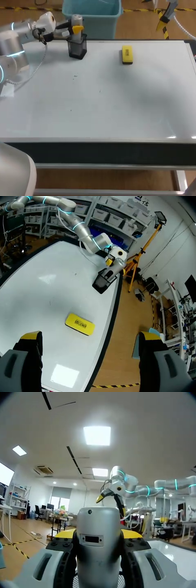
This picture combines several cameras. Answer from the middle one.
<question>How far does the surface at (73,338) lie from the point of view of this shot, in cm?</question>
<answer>28.4 centimeters from the camera.</answer>
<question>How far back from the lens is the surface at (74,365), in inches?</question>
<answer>8.8 inches or so.</answer>
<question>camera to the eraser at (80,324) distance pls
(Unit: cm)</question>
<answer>Approximately 29.9 centimeters.</answer>
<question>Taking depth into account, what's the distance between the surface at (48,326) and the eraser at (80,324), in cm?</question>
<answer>That's roughly 12.6 centimeters.</answer>
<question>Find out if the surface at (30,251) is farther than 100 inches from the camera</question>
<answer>Nope</answer>
